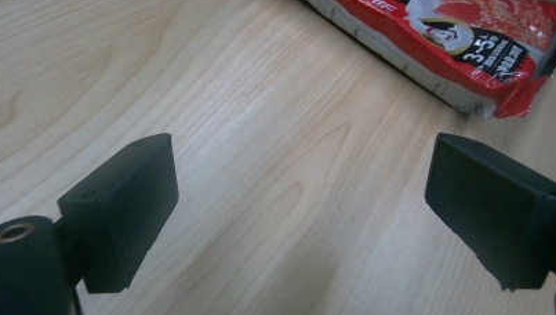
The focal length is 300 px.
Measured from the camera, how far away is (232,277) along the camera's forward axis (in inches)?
4.66

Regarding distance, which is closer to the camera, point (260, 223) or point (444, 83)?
point (260, 223)

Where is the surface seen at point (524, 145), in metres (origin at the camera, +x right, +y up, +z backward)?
(0.156, 0.007, -0.184)

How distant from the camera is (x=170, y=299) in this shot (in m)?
0.111

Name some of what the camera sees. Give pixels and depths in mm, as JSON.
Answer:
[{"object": "red packet", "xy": [467, 47], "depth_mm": 169}]

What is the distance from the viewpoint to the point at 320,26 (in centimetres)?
21.0

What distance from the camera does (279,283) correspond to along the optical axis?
0.393 ft

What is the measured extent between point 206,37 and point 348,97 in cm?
9.4

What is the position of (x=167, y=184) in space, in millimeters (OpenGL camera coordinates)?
(-32, -8, -87)

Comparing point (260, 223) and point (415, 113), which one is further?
point (415, 113)

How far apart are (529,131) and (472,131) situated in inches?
1.73

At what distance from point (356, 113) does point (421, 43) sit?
5.6cm

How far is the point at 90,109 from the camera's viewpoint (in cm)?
14.6

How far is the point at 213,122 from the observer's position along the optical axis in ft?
0.506

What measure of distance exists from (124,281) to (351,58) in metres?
0.181

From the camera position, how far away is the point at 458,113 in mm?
189

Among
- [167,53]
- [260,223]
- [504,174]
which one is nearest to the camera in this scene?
[504,174]

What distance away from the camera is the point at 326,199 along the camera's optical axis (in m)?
0.143
